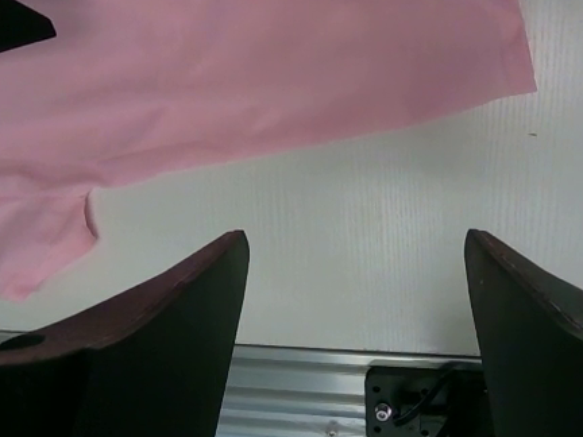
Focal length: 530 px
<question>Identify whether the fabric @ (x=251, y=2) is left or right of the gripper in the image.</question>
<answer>left</answer>
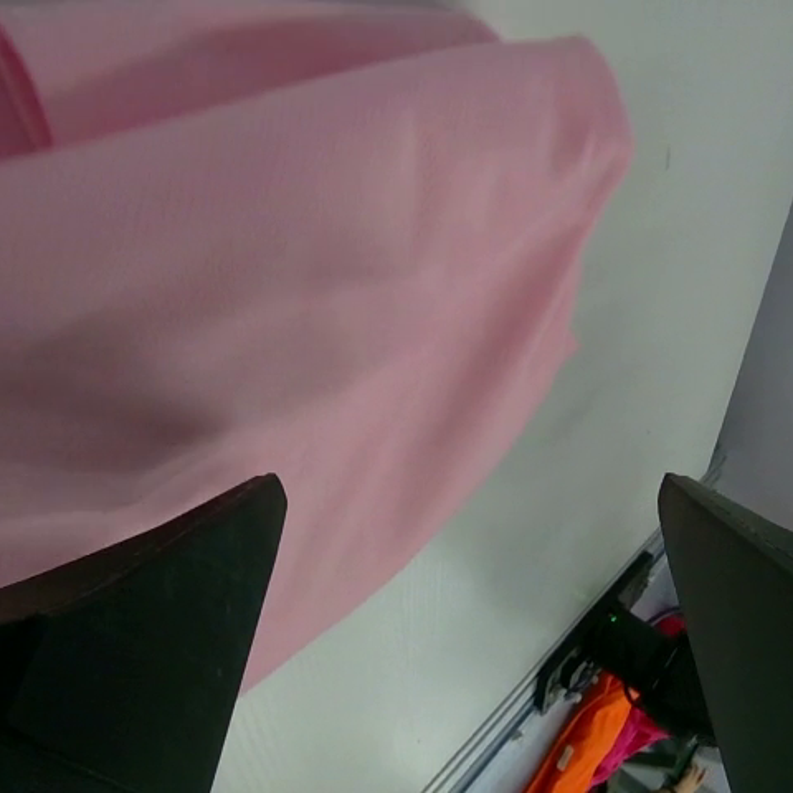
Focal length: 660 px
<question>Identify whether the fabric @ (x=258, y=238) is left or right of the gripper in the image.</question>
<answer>left</answer>
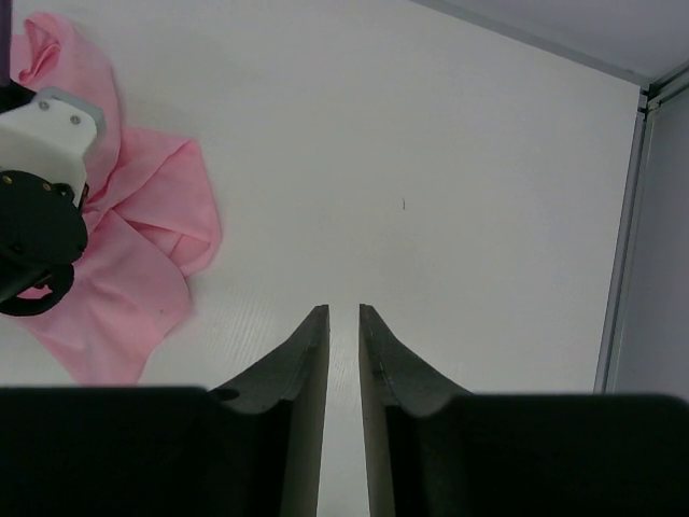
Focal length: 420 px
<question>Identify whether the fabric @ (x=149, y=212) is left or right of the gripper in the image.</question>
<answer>left</answer>
